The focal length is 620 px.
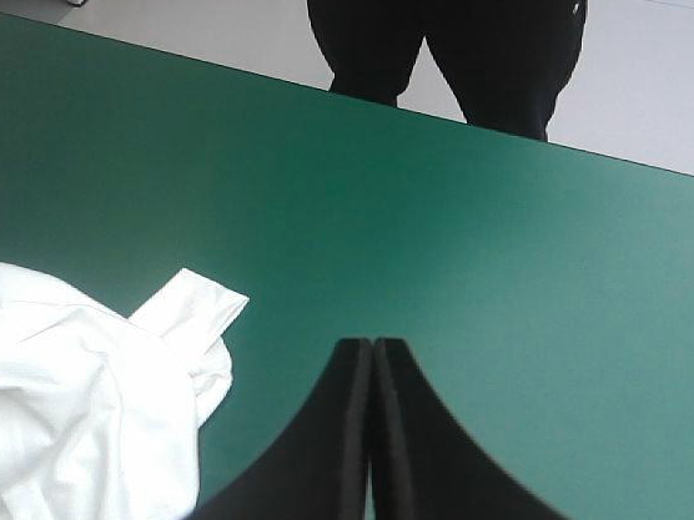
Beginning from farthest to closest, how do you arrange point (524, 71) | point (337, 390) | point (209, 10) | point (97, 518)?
point (209, 10) > point (524, 71) > point (97, 518) > point (337, 390)

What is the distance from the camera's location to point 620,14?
2174 millimetres

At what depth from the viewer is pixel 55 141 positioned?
0.672m

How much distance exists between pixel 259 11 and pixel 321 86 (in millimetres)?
496

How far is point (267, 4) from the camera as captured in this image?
7.592ft

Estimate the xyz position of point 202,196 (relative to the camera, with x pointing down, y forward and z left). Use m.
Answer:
(-0.064, 0.619, 0.144)

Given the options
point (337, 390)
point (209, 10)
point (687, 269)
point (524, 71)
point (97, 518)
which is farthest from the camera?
point (209, 10)

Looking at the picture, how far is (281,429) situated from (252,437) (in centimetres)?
2.2

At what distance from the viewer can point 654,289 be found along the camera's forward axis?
53.7 cm

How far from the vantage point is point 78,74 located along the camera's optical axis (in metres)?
0.737

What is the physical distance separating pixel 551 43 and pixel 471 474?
84.7 cm

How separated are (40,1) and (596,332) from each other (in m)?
2.524

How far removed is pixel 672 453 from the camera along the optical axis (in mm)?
458

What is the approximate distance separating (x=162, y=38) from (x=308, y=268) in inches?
76.41

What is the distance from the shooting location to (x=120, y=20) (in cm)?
227.5

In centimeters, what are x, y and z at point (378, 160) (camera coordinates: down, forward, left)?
(-10.5, 63.9, -3.3)

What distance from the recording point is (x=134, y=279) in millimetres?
564

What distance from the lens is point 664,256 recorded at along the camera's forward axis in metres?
0.556

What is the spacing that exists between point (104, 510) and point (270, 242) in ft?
0.827

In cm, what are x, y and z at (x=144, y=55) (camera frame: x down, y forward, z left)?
(-25.1, 75.3, 24.8)

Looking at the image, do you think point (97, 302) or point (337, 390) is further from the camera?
point (97, 302)

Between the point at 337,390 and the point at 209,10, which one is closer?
the point at 337,390

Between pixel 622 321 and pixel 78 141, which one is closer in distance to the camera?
pixel 622 321
